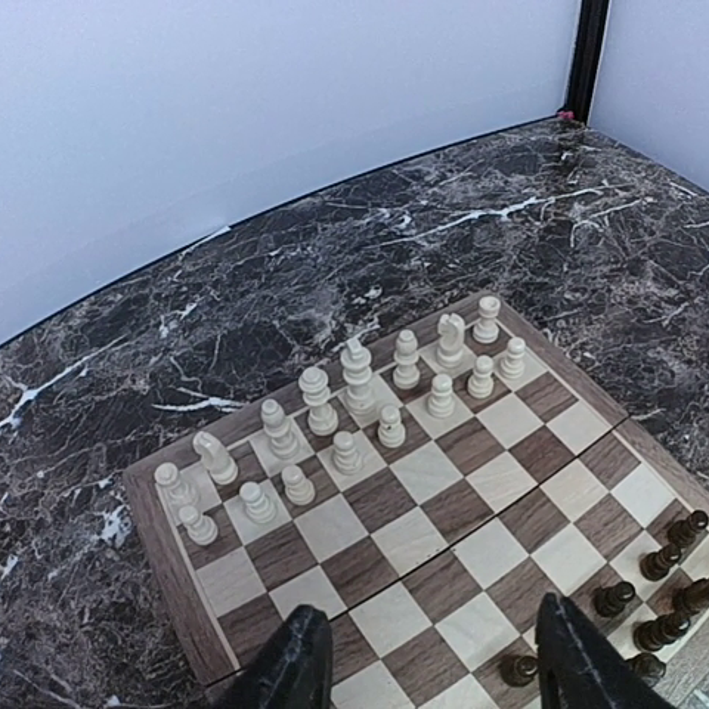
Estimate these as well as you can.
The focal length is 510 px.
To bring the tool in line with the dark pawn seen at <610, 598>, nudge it right.
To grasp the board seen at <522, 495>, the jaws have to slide right.
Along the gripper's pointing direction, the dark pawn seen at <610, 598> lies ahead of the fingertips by 8.5 cm.
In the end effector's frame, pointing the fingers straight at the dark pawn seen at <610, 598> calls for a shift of 8.6 cm to the right and 10.4 cm down.
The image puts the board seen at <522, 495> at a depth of 26.7 cm.
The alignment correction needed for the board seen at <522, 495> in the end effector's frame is 5.1 cm to the right and 9.1 cm down.
